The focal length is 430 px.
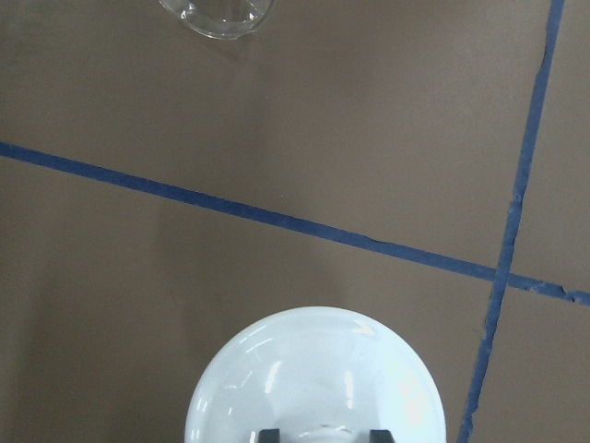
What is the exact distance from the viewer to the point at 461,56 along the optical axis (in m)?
0.325

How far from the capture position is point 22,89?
31.6 cm

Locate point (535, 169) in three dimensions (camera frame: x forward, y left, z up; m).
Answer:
(0.323, -0.181, 0.041)

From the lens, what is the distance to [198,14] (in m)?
0.322

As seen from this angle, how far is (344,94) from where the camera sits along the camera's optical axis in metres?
0.322

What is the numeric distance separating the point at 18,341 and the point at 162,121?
19.0cm

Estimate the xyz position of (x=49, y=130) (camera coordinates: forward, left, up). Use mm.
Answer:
(314, 181, 68)

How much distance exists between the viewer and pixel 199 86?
1.047ft

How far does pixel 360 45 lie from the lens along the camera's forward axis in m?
0.324

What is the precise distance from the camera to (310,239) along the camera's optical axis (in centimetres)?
31.6

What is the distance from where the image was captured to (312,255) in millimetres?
316

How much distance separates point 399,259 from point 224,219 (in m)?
0.133

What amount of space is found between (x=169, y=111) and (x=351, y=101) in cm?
13.6

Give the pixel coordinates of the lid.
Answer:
(319,378)

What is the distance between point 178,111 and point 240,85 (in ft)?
0.163
